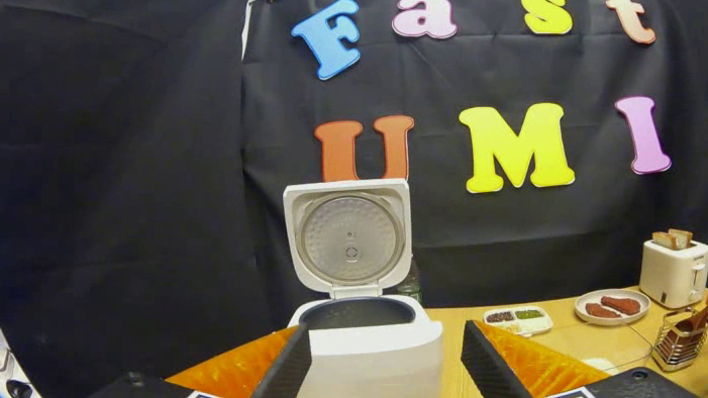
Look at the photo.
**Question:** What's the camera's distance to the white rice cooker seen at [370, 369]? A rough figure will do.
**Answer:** 32 centimetres.

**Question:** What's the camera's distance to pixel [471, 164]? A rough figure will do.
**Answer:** 87 centimetres.

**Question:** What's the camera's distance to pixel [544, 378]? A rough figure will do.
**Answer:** 8 centimetres.

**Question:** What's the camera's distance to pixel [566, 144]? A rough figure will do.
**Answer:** 77 centimetres.

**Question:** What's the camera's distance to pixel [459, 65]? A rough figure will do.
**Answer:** 87 centimetres.

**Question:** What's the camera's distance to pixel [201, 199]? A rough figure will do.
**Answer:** 85 centimetres.

